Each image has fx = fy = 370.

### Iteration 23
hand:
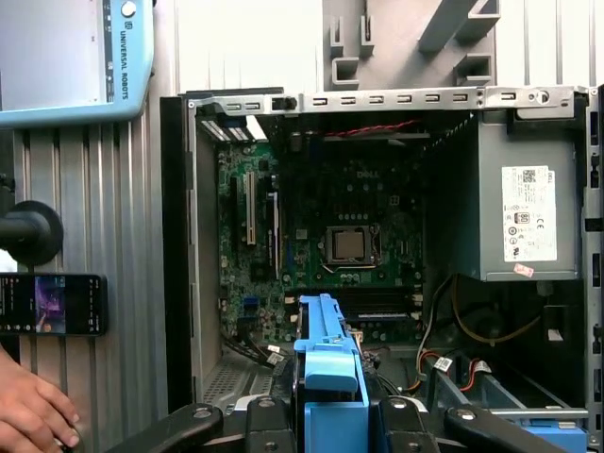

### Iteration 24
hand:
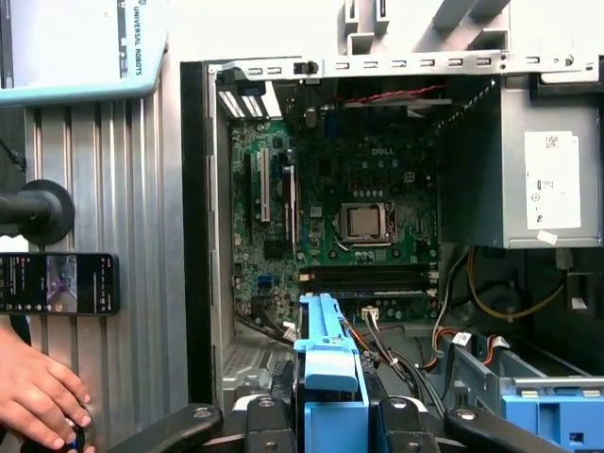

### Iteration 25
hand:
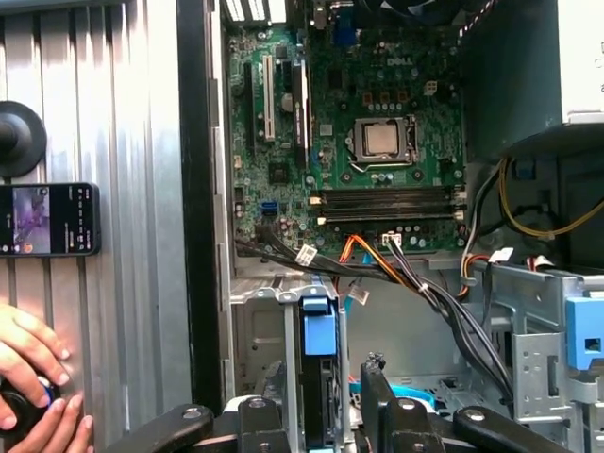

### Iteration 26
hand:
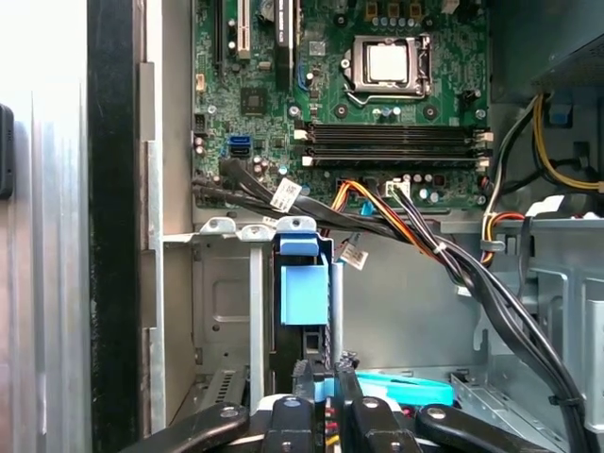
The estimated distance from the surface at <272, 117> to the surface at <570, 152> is 26.4 cm.
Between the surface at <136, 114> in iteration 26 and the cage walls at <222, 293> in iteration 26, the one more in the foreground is the surface at <136, 114> in iteration 26.
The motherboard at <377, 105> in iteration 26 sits 30.6 cm from the camera.
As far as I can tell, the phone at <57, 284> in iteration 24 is 46.4 cm from the camera.
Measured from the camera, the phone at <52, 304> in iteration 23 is 46.7 cm away.
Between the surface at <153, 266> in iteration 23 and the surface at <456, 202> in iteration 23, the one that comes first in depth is the surface at <456, 202> in iteration 23.
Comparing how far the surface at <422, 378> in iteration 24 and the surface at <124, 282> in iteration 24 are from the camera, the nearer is the surface at <422, 378> in iteration 24.
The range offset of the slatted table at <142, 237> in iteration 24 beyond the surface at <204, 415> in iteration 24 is 36.8 cm.
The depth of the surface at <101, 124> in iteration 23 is 47.4 cm.
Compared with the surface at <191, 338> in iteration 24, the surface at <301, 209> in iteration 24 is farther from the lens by 14.9 cm.
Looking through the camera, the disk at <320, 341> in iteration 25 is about 25.3 cm away.
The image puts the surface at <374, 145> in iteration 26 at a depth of 29.9 cm.
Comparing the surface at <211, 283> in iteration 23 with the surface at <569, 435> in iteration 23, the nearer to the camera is the surface at <569, 435> in iteration 23.
